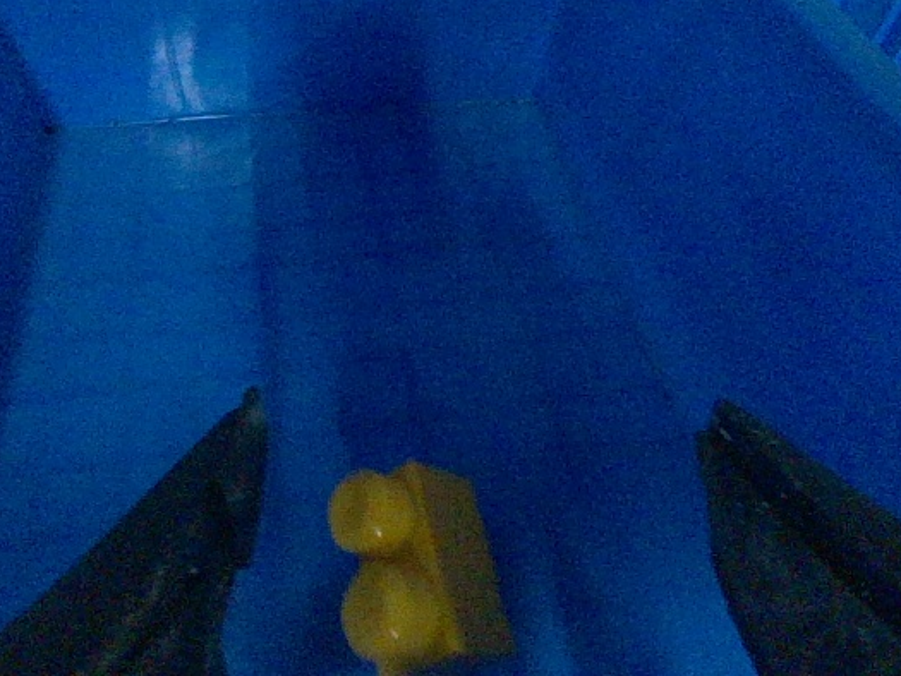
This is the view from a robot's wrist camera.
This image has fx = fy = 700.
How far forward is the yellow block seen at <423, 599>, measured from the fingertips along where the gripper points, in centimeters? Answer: Roughly 5.6 centimeters.
